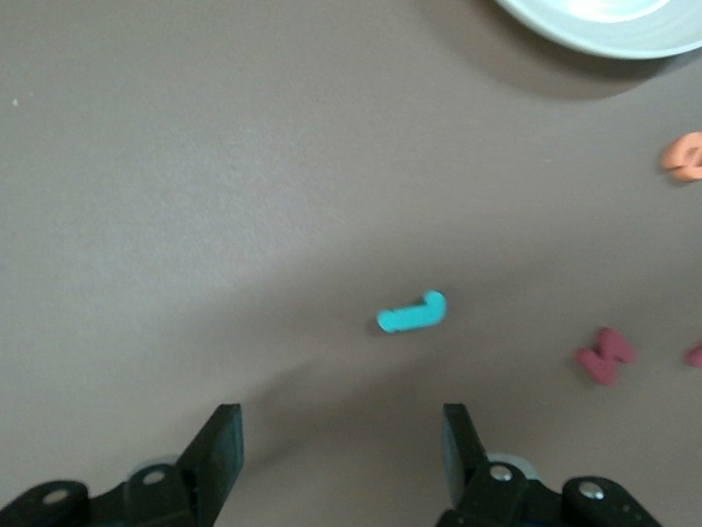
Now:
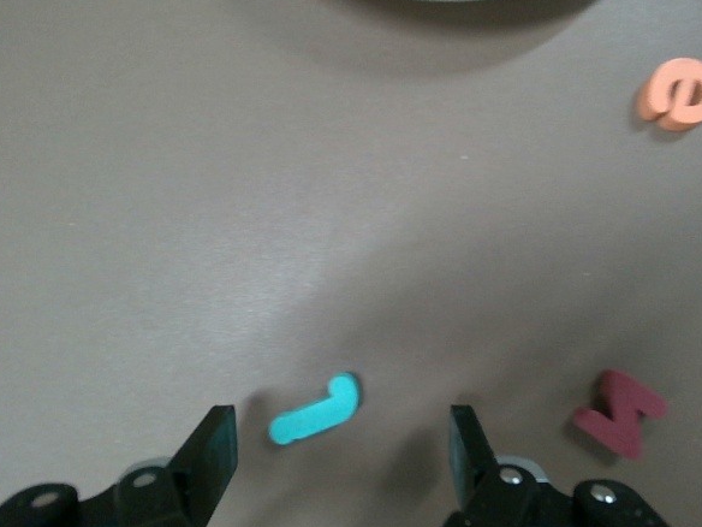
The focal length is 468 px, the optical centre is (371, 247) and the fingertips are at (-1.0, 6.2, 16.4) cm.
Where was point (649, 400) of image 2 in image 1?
[626, 350]
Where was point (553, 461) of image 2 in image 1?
[556, 379]
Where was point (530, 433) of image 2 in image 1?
[545, 358]
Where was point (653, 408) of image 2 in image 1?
[628, 356]
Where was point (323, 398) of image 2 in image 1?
[419, 304]
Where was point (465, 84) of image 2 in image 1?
[557, 109]
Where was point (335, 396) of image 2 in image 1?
[429, 304]
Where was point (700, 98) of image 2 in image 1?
out of view
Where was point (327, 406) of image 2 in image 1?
[422, 310]
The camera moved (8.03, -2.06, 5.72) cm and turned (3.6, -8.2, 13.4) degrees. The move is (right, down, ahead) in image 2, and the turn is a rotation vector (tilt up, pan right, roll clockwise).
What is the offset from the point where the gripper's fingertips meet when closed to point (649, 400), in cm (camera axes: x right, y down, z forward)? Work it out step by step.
Match in image 1: (626, 350)
Lens distortion: small
Without the rotation = (626, 350) rotated by (-3.6, 8.2, -13.4) degrees = (748, 315)
Shift in x = 748 - 649 = 99 px
Pixels from centre = 748 - 371 = 377 px
Depth = (focal length · move right - pixels from centre · move ahead) / shift = (468 · 8.03 - 377 · 5.72) / 99 = (3758.04 - 2156.44) / 99 = 1601.6 / 99 = 16.2 cm
Right of the camera ≈ 9.8 cm
Down from the camera ≈ 5.4 cm
From the fingertips = (right, down, depth) - fingertips = (9.8, 5.4, 16.2) - (-1.0, 6.2, 16.4) = (10.8, -0.8, -0.2) cm
If I closed now, would that point be between the fingertips? no
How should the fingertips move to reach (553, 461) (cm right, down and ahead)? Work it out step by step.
Match in image 1: (556, 379)
Lens distortion: small
Without the rotation = (556, 379) rotated by (-3.6, 8.2, -13.4) degrees = (675, 363)
Shift in x = 675 - 553 = 122 px
Pixels from centre = 675 - 371 = 304 px
Depth = (focal length · move right - pixels from centre · move ahead) / shift = (468 · 8.03 - 304 · 5.72) / 122 = (3758.04 - 1738.88) / 122 = 2019.16 / 122 = 16.6 cm
Right of the camera = (x - centre x) · depth / focal length = (553 - 371) · 16.6 / 468 = 6.5 cm
Down from the camera = (y - centre y) · depth / focal length = (461 - 247) · 16.6 / 468 = 7.6 cm
From the fingertips = (right, down, depth) - fingertips = (6.5, 7.6, 16.6) - (-1.0, 6.2, 16.4) = (7.5, 1.4, 0.2) cm
If I closed now, would that point be between the fingertips? no
